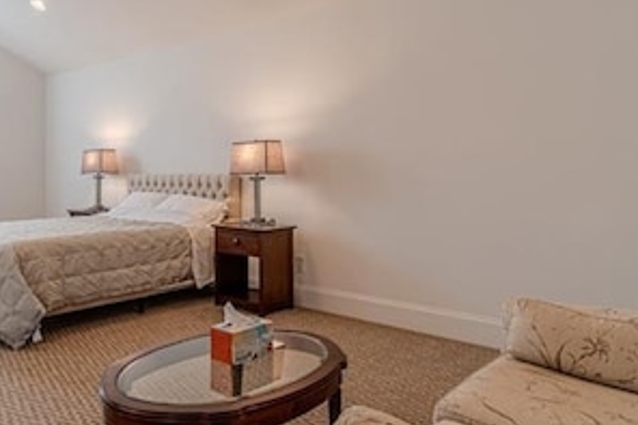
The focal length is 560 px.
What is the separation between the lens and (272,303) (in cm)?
442

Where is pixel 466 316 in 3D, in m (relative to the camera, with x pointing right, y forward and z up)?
(0.89, 4.00, -0.65)

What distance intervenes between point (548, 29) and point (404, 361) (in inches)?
84.6

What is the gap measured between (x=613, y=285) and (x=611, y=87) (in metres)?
1.11

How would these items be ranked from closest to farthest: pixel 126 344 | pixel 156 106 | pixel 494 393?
pixel 494 393 → pixel 126 344 → pixel 156 106

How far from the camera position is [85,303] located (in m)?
3.84

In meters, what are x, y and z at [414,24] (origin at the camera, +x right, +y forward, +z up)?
(0.62, 4.04, 1.32)

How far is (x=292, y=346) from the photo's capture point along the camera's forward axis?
2.50 m

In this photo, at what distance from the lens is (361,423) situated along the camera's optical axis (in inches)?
48.9

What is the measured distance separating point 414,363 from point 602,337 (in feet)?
5.00

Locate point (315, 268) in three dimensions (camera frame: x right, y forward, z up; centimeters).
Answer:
(-8, 464, -43)

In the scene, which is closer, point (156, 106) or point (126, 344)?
point (126, 344)

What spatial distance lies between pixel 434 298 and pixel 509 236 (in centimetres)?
65

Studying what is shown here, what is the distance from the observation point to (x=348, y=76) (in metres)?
4.35

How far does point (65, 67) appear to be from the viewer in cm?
641

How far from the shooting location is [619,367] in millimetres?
2082

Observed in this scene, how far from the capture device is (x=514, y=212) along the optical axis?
12.6 feet

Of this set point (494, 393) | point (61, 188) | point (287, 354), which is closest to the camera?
point (494, 393)

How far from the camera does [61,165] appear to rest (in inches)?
263

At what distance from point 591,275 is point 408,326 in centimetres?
117

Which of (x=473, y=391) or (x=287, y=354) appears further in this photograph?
(x=287, y=354)

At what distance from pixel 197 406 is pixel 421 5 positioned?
10.5ft

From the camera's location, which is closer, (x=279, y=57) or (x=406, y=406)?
(x=406, y=406)
